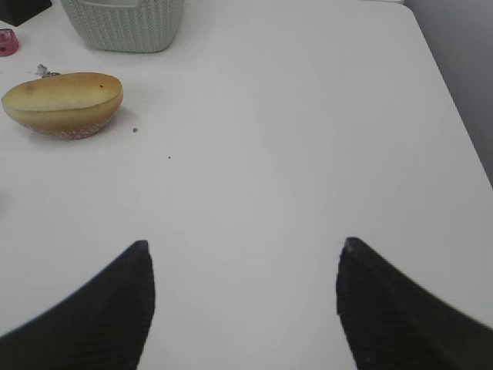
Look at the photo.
need to line the fingers up with the bread, which way, left or right?
=> left
Along the line the hand is pointing, how far ahead of the fingertips does the bread lie? Roughly is fine.
=> ~283 millimeters
